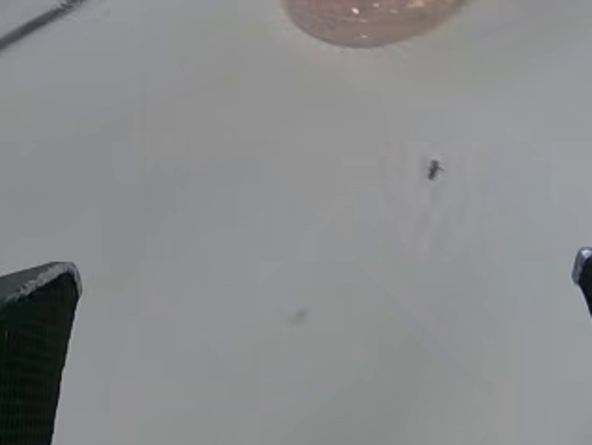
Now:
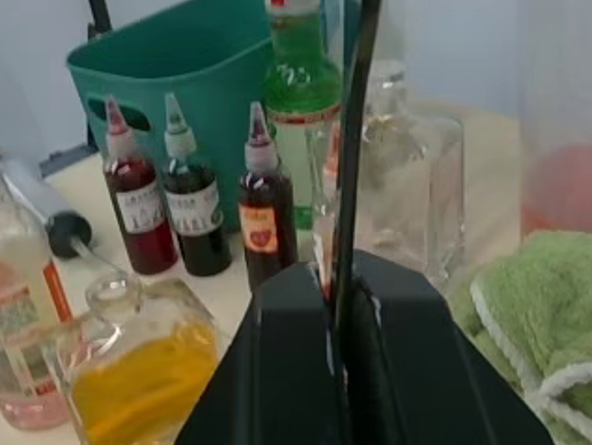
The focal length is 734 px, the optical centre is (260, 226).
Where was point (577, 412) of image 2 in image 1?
out of view
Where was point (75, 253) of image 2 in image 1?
out of view
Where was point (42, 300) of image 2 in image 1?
out of view
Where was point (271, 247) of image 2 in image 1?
out of view
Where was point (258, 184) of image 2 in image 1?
out of view
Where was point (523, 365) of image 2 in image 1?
out of view
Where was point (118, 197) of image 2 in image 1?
out of view
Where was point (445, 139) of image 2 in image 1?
out of view
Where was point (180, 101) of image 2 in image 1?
out of view
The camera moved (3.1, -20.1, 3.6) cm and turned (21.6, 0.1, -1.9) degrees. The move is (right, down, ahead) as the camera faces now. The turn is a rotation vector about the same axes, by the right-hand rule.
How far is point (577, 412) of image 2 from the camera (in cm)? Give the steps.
Same point in image 1: out of view, so can't triangulate
Estimated depth: about 36.3 cm
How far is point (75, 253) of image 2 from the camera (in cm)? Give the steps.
Same point in image 1: out of view, so can't triangulate
Estimated depth: about 61.0 cm
